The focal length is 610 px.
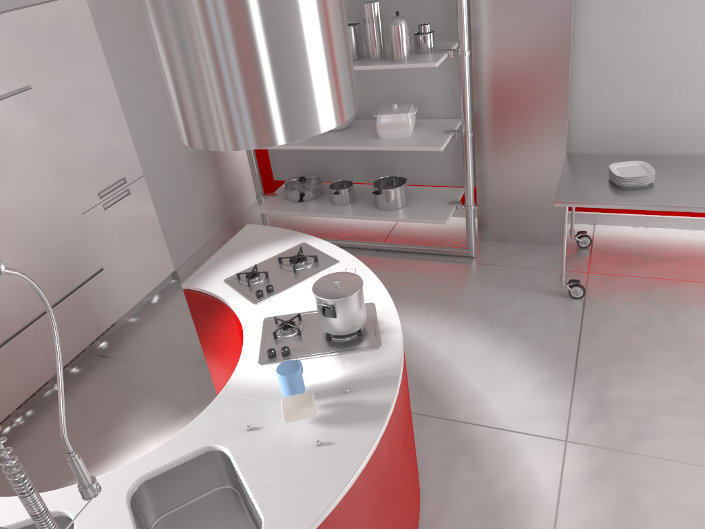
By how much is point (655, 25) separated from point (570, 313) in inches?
67.9

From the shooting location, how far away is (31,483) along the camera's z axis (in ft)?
4.04

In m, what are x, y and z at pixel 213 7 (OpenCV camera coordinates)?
(-0.39, -0.72, 1.70)

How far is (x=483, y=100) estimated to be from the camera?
13.2 ft

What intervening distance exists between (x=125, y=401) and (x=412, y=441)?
1939 mm

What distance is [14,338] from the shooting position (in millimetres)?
3388

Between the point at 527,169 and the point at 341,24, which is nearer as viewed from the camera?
the point at 341,24

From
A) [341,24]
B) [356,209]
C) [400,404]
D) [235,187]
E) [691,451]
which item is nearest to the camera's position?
[341,24]

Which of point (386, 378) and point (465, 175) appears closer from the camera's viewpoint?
point (386, 378)

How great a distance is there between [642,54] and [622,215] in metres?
1.24

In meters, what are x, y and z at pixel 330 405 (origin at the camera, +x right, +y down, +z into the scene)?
(-0.07, 0.46, 1.99)

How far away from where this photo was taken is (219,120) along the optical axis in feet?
6.17

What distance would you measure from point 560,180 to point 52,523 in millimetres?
3220

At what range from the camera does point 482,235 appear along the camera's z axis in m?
4.54

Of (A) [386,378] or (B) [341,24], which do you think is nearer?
(B) [341,24]

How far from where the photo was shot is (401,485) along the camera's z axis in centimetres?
211

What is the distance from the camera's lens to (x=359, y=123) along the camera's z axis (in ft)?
14.3

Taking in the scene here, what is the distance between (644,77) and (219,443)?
325 cm

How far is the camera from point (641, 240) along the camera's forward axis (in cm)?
427

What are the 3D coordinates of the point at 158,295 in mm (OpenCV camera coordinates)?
(-1434, 226, 4502)

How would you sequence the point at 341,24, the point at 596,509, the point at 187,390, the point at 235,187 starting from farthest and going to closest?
the point at 235,187 → the point at 187,390 → the point at 596,509 → the point at 341,24

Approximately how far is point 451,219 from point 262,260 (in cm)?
239

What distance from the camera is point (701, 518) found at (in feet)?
7.96
